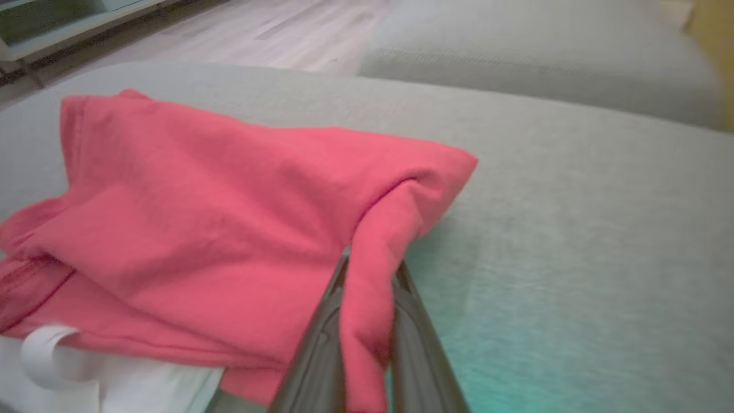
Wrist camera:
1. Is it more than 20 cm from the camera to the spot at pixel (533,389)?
Nope.
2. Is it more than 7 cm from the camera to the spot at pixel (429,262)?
Yep.
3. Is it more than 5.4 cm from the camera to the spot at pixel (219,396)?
Yep.
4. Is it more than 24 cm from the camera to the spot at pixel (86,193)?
Nope.
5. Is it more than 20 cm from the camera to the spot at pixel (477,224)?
Nope.
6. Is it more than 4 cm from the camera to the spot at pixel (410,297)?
Yep.
